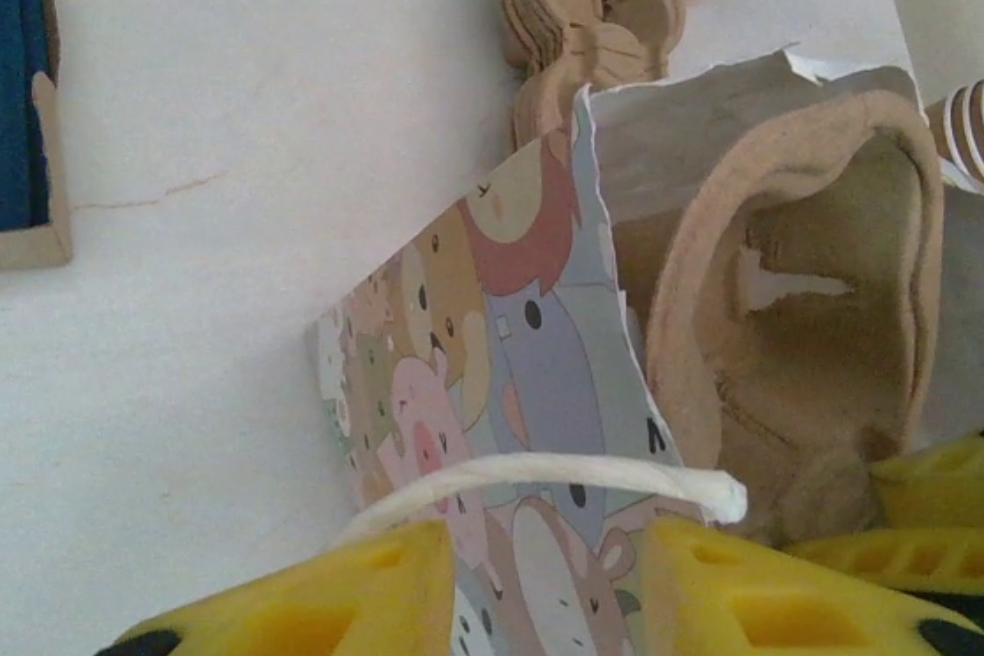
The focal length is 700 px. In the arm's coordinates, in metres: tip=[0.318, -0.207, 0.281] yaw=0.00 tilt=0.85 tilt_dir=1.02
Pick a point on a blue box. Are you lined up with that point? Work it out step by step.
Blue box: at (2, 52)
Spot straight below the gripper: (251, 500)
Gap right in the image ≈ -0.117 m
Gap up in the image ≈ 0.185 m
Image right, in the arm's axes = (cos(yaw), sin(yaw)) = (cos(0.00), sin(0.00)) = (1.000, 0.000)
Image up, in the arm's axes = (-sin(yaw), cos(yaw)) = (0.000, 1.000)
Move = gap right · image right + gap up · image up = -0.117 · (1.000, 0.000) + 0.185 · (0.000, 1.000) = (-0.117, 0.185) m
Target = tip + move = (0.318, -0.207) + (-0.117, 0.185) = (0.201, -0.022) m
Distance to move = √((-0.117)² + 0.185²) = 0.219 m
Lined up (within 0.02 m)? 0.219 ≥ 0.02, so no
